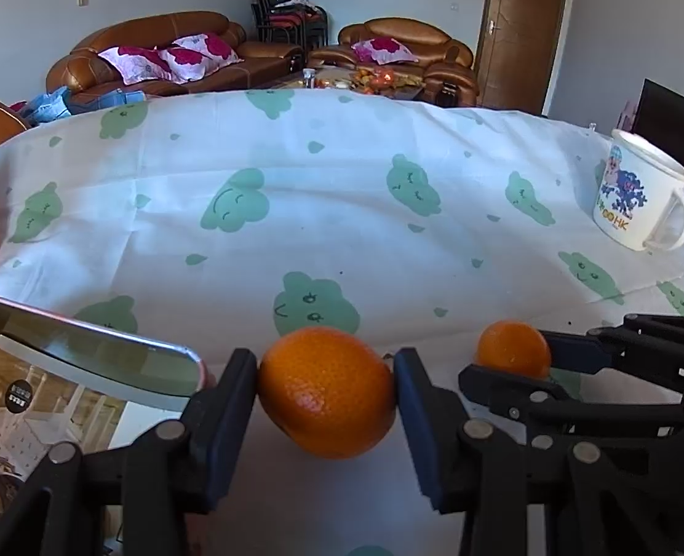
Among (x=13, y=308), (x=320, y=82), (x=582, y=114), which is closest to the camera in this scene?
(x=13, y=308)

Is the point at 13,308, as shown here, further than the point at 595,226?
No

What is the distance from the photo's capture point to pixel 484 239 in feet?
0.870

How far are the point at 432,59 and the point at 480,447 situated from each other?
370.2 centimetres

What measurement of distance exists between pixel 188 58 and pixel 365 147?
2.450 metres

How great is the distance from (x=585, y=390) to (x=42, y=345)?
274 millimetres

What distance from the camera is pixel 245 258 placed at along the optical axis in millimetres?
226

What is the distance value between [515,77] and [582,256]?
415.1 cm

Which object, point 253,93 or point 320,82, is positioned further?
point 320,82

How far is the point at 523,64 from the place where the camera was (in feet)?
10.684

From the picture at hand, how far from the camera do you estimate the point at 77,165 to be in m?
0.243

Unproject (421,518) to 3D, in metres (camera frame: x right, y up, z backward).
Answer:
(0.031, -0.093, -0.121)

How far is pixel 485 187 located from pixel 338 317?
21.5cm

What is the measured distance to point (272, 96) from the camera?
0.974 feet

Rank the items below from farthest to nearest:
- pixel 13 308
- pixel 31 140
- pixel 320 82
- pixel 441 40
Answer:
pixel 441 40
pixel 320 82
pixel 31 140
pixel 13 308

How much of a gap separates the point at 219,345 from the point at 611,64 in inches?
133.30

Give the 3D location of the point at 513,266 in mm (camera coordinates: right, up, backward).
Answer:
(121, 7, -244)

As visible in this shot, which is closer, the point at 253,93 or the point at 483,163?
the point at 253,93

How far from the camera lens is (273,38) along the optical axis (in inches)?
127.80

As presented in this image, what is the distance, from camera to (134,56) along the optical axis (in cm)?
170.5

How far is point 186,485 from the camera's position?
0.209 ft

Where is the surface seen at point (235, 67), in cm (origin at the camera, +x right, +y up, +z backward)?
(-77.2, 155.3, -238.6)

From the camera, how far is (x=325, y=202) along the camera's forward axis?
10.70 inches
